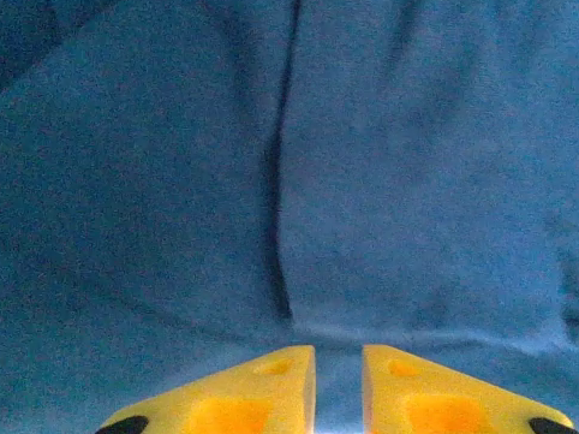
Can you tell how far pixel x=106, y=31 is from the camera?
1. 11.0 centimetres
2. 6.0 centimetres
1
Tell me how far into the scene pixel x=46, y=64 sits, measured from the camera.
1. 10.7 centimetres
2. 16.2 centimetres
1
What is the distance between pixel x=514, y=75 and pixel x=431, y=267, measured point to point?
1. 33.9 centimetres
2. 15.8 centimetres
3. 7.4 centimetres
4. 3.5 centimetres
3
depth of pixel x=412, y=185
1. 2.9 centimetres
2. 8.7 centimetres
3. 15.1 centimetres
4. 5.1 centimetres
3
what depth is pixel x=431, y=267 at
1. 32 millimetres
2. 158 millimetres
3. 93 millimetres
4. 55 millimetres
2
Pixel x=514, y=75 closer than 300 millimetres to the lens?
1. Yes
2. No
1
